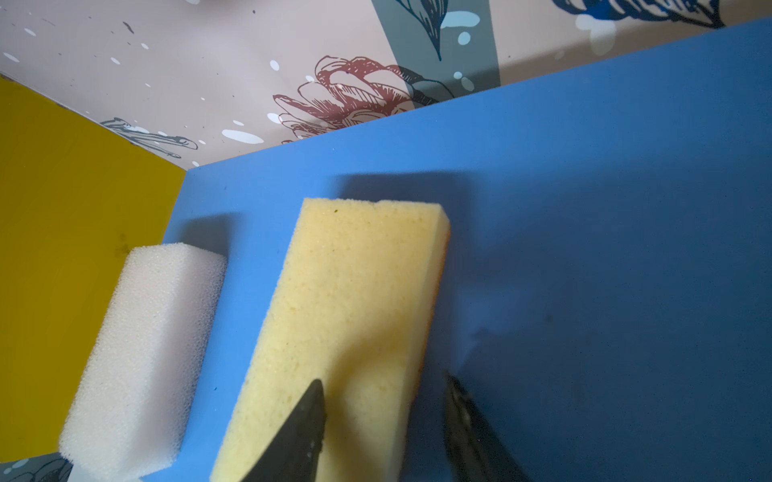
Lining up the fingers on the blue board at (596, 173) means moving them 7.8 cm to the right and 6.3 cm up.
In the wrist camera view, aligning the jaws with the sponge at (127, 419) takes a move of 12.7 cm to the left and 4.8 cm down.
Only counting the approach direction, the sponge at (127, 419) is forward of the fingertip plane by 2.1 cm.
